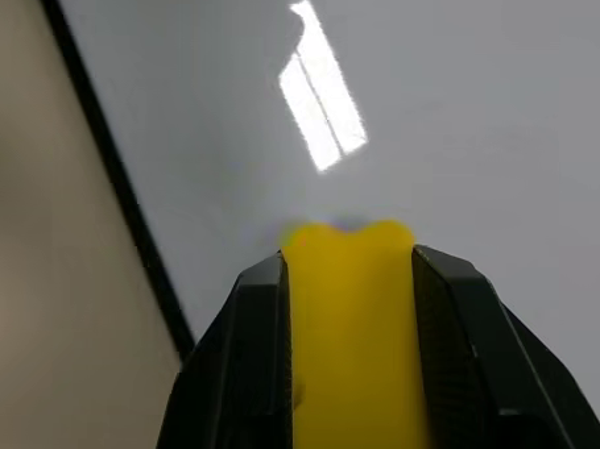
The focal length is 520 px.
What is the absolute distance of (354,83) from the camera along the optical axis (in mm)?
124

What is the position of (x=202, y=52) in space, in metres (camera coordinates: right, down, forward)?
(-0.023, -0.041, 0.122)

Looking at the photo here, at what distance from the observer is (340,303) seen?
0.091 meters

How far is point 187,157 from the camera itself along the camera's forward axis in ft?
0.389

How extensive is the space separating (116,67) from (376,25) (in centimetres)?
6.2

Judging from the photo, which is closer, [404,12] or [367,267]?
[367,267]

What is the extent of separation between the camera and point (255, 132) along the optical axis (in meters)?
0.121

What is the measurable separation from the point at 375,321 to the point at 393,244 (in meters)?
0.015

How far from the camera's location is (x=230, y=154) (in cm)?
12.0

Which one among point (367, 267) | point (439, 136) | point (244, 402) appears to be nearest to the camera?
point (244, 402)

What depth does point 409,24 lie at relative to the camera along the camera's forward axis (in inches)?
4.99

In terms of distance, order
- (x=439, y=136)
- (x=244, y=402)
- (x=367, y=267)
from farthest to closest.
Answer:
(x=439, y=136) → (x=367, y=267) → (x=244, y=402)

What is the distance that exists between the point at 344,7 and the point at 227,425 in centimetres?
10.3

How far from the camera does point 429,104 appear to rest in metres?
0.125

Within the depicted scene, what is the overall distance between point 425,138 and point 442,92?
12mm

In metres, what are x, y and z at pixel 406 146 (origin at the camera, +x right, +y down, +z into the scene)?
(0.025, -0.018, 0.124)

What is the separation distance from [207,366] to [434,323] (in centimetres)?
3.5

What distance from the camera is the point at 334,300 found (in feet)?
0.299

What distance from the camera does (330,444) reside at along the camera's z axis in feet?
0.260

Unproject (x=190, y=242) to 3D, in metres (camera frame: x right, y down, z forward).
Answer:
(-0.024, 0.004, 0.116)

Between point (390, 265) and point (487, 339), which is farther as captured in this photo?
point (390, 265)

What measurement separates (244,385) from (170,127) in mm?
73

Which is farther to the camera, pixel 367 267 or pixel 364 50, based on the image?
pixel 364 50
